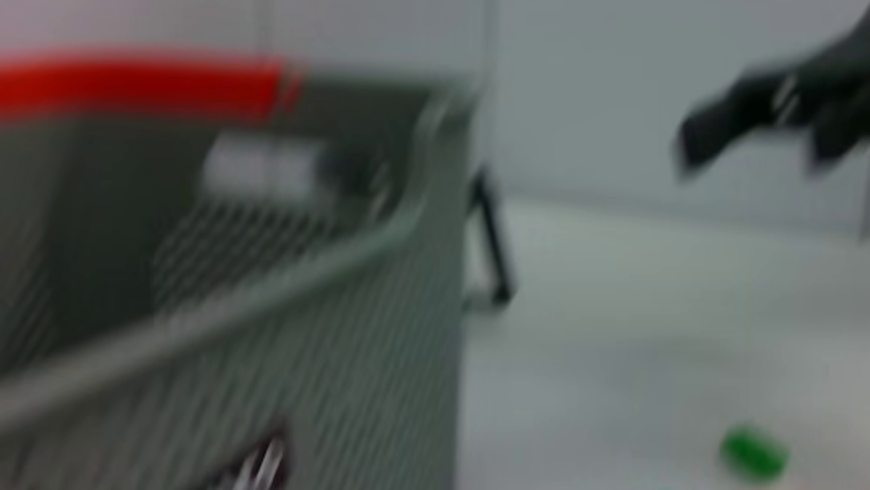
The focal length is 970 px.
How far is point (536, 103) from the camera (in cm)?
98.6
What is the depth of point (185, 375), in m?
0.256
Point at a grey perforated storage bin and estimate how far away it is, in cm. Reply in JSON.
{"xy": [230, 371], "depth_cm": 27.2}
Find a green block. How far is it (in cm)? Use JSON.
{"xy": [750, 452], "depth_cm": 49.2}
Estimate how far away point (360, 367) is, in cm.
33.3
